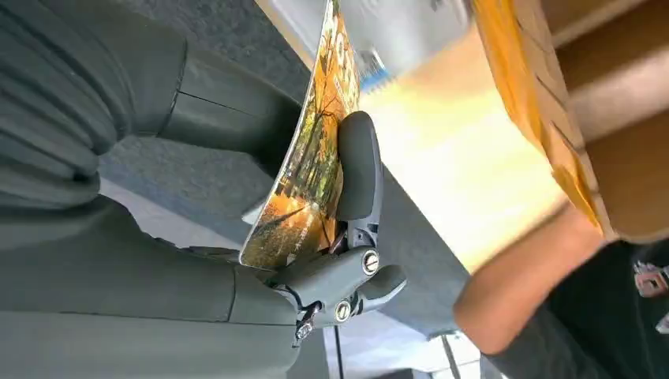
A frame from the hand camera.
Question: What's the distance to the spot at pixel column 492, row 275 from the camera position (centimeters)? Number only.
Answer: 48.2

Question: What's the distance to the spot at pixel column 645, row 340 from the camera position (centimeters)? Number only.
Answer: 57.2

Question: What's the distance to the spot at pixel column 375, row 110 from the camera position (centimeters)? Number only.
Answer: 25.7

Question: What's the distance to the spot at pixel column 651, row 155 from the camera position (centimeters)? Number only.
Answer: 17.9

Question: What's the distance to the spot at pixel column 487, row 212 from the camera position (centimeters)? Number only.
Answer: 39.6

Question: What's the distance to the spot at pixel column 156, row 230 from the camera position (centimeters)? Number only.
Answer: 159.3

